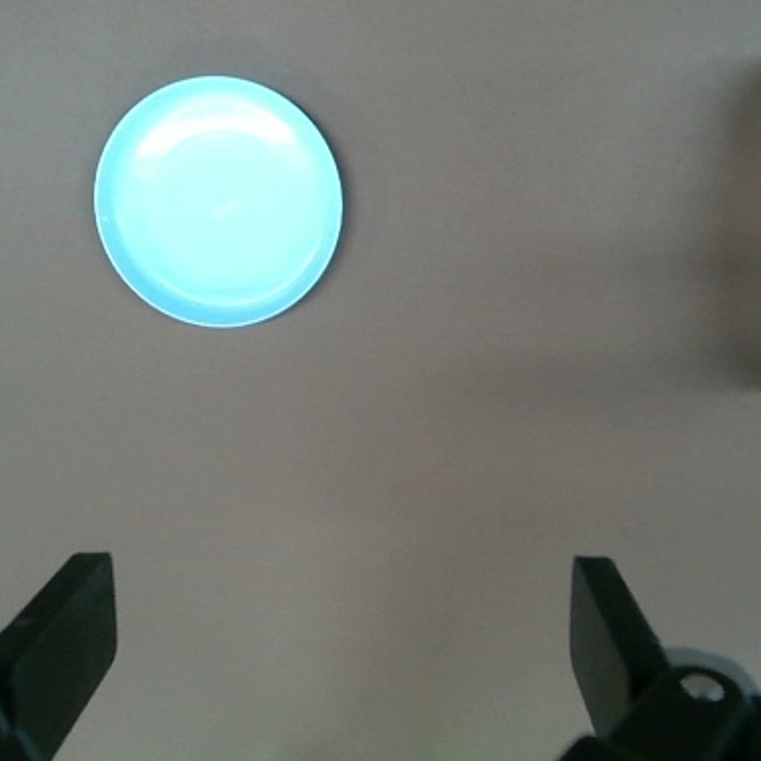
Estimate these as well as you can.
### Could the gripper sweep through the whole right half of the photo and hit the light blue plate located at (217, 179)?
No.

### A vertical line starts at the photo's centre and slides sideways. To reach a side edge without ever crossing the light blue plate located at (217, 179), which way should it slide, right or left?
Right.

